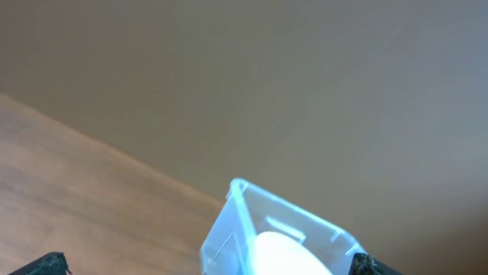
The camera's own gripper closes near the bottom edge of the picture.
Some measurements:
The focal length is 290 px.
Q1. how far is the container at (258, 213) away from the gripper tips
Report lengths in millimetres. Number only.
A1. 413

